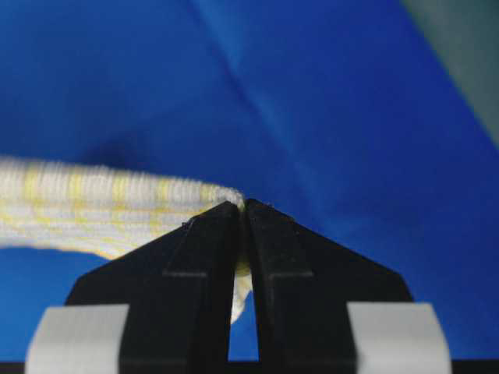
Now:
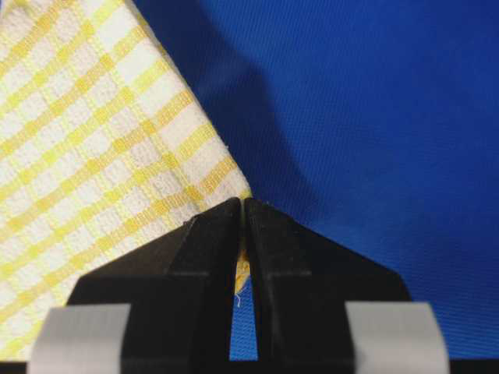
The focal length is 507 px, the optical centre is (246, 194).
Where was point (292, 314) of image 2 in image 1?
on the gripper
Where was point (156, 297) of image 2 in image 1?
on the gripper
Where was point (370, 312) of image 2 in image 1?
on the gripper
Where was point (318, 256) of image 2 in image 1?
on the gripper
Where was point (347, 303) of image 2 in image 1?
on the gripper
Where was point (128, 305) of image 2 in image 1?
on the gripper
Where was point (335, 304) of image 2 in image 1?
on the gripper
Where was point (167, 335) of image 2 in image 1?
on the gripper
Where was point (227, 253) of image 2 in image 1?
on the gripper
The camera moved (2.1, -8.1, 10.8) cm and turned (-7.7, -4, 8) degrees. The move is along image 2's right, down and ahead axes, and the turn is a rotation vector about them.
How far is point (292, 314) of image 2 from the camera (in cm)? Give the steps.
Match in image 1: it moves with the camera, so can't triangulate
Estimated depth ~ 7.8 cm
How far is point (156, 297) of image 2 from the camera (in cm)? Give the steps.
Match in image 1: it moves with the camera, so can't triangulate
Estimated depth ~ 8.1 cm
